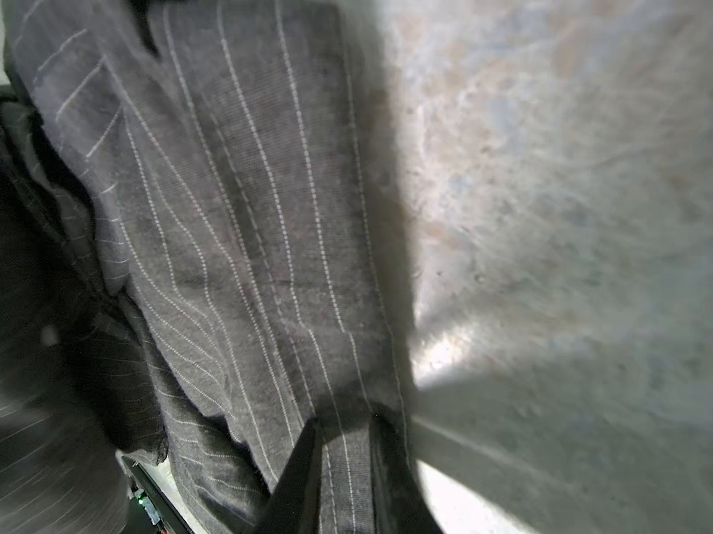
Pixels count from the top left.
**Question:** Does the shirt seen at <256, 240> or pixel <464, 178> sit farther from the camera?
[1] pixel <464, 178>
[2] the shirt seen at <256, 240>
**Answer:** 2

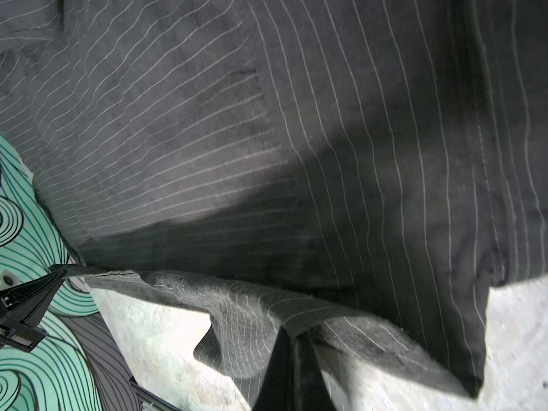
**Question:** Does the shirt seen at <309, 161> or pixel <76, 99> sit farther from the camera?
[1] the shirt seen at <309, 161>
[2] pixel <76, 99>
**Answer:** 2

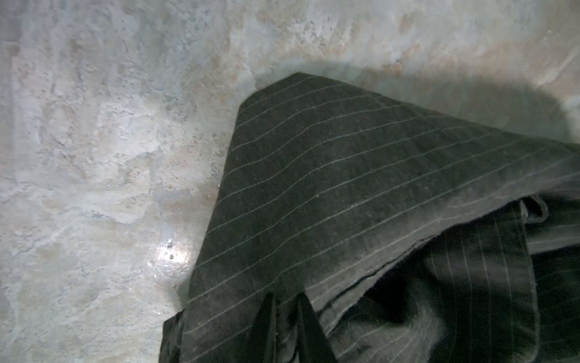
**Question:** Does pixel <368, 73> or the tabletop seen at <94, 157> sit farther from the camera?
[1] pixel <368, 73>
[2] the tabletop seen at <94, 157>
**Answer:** 1

